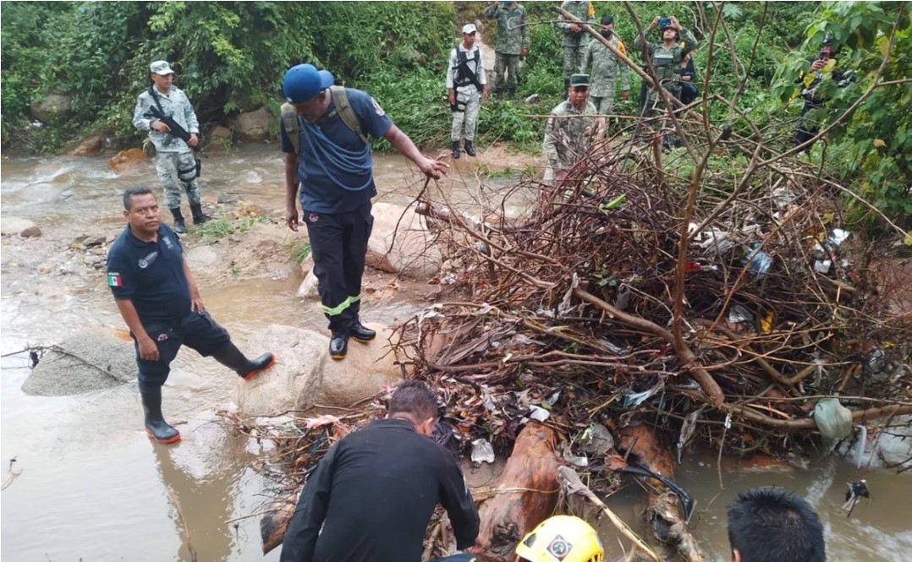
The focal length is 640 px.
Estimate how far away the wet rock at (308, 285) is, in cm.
614.5
